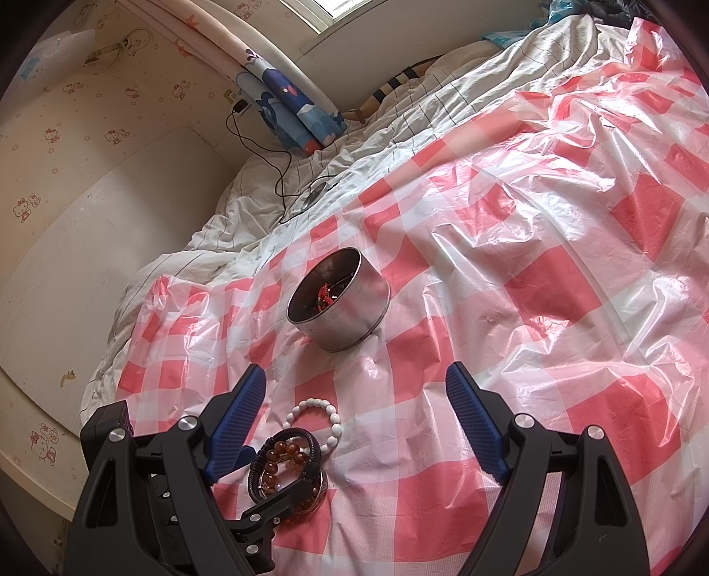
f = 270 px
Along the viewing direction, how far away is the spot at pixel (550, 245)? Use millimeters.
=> Somewhere near 157 mm.
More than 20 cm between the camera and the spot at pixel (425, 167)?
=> yes
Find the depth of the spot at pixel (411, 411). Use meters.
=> Estimated at 0.165 m.
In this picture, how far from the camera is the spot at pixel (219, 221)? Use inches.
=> Close to 29.5 in.
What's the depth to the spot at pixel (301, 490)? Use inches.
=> It's roughly 5.8 in from the lens.
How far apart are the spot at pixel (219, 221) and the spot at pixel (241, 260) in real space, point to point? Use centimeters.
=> It's about 19.6 cm.
